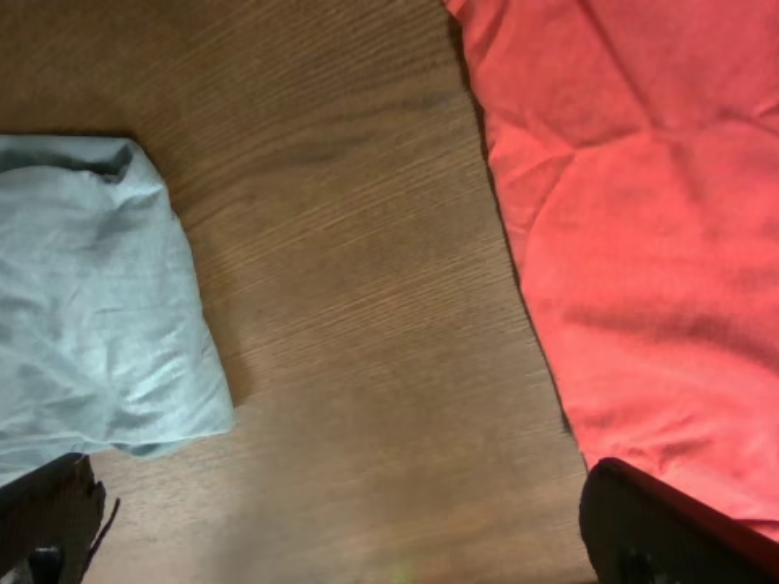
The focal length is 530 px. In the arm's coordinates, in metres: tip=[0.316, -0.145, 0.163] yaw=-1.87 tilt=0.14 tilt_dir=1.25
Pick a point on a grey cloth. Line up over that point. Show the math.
Grey cloth: pixel (13, 297)
Spot straight below the gripper: (393, 215)
Offset right in the image ~ -0.197 m
Offset up in the image ~ -0.047 m
Image right, in the arm's axes = (cos(yaw), sin(yaw)) = (cos(-1.87), sin(-1.87)) = (-0.295, -0.956)
Image up, in the arm's axes = (-sin(yaw), cos(yaw)) = (0.956, -0.295)
Move = offset right * image right + offset up * image up = -0.197 * (-0.295, -0.956) + (-0.047) * (0.956, -0.295) = (0.013, 0.202) m
Target = tip + move = (0.316, -0.145) + (0.013, 0.202) = (0.329, 0.057) m
Distance to move = sqrt(0.013**2 + 0.202**2) = 0.202 m
Lined up before the move (within 0.02 m)? 0.202 >= 0.02, so no
